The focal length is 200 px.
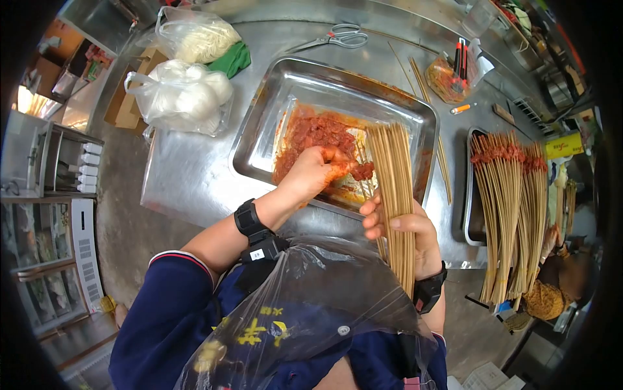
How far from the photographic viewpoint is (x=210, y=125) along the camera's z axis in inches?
14.22

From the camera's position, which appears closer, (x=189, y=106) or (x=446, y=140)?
(x=189, y=106)

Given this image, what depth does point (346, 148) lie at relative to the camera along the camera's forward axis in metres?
0.38

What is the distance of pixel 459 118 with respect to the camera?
0.39m

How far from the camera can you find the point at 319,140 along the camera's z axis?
360 mm

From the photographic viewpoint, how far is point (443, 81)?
0.34 m

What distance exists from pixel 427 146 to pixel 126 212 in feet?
6.44

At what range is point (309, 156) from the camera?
0.902 feet

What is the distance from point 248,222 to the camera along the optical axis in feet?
0.86

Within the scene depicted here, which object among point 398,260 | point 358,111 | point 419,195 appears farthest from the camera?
point 358,111

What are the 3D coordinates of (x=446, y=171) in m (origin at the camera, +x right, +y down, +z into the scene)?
(0.338, -0.050, 0.387)

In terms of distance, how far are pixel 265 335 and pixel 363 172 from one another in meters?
0.24

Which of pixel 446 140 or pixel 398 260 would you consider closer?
pixel 398 260

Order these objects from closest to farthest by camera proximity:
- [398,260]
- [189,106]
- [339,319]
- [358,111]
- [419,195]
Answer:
[339,319] < [398,260] < [189,106] < [419,195] < [358,111]

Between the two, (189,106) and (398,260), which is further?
(189,106)

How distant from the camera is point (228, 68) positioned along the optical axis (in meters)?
0.40

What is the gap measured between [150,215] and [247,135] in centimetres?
122.3

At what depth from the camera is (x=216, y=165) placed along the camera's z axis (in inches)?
16.22

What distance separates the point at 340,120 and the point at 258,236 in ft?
0.89

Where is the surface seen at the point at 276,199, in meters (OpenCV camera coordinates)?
(-0.037, 0.008, 0.262)

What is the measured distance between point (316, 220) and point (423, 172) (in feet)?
0.80

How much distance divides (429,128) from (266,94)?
0.36 meters

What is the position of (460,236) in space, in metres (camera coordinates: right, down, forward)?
(0.382, 0.106, 0.371)
